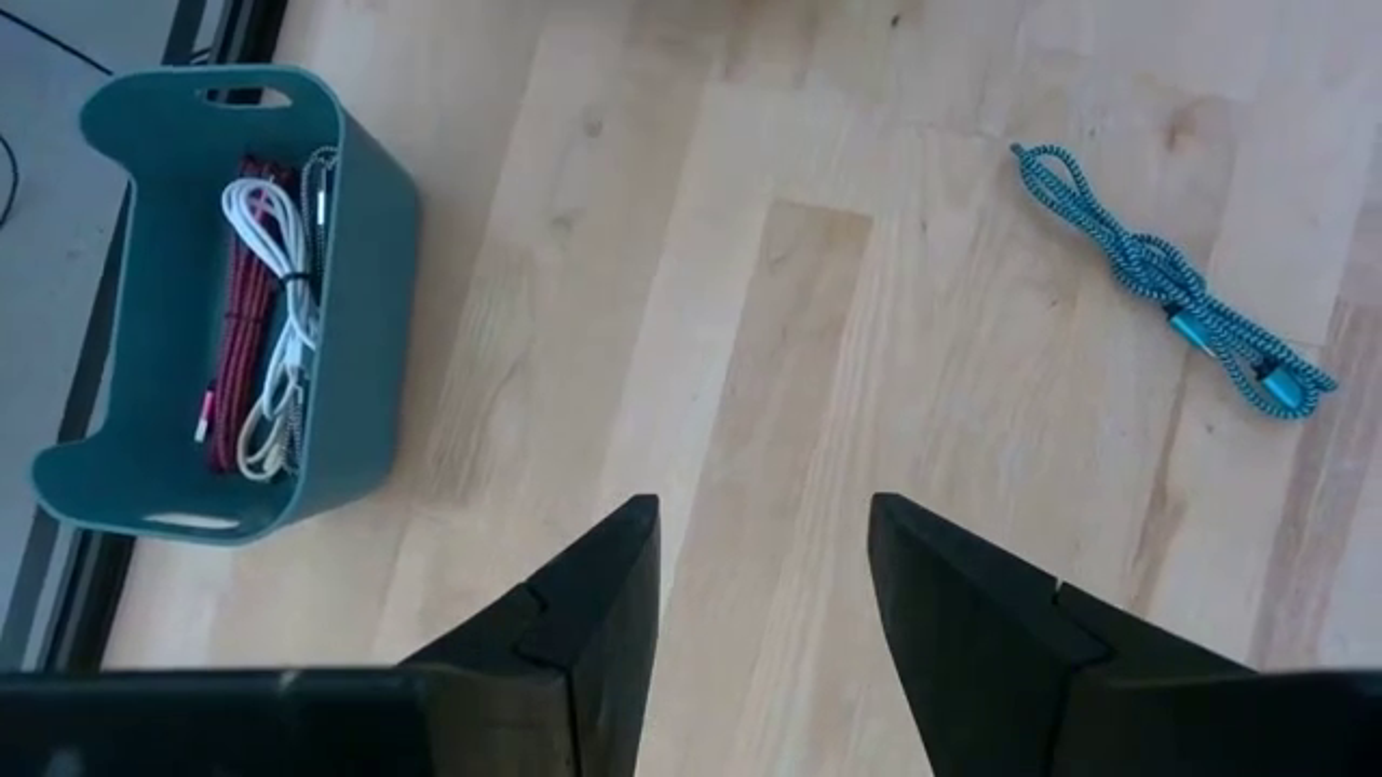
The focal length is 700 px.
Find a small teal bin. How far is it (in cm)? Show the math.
Location: (126, 482)
Endpoints: (119, 290), (406, 323)
Apparent size = √((406 - 119)² + (323 - 290)²) = 289 px
Actual size ≈ 14.3 cm
Depth = focal length · actual size / apparent size = 700 · 14.3 / 289 = 34.6 cm
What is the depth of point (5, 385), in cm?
149.0
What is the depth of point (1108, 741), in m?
0.053
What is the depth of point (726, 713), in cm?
31.8
